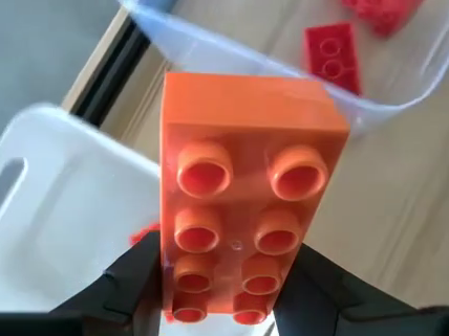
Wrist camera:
The estimated width of the orange block at [250, 197] is 30 mm.
The range from the camera to the orange block at [250, 197] is 64 mm.
